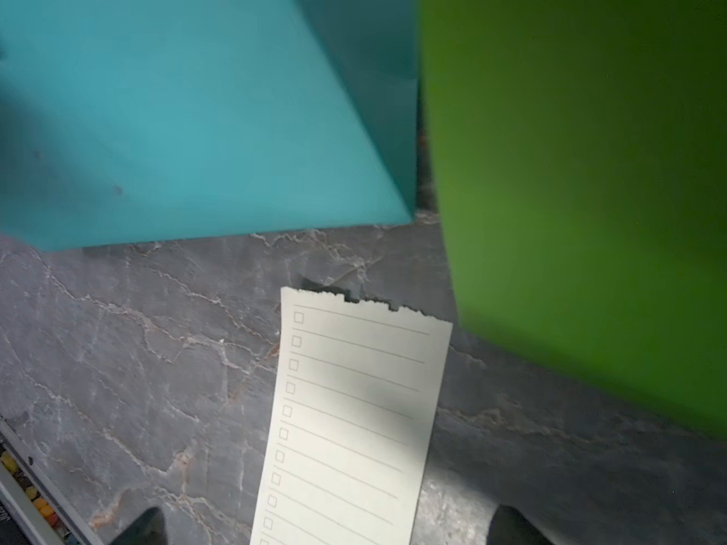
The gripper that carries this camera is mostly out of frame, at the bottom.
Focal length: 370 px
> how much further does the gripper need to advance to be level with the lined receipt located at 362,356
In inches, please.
Approximately 2.6 inches.
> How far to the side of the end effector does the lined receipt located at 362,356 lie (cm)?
1.3 centimetres right, approximately.
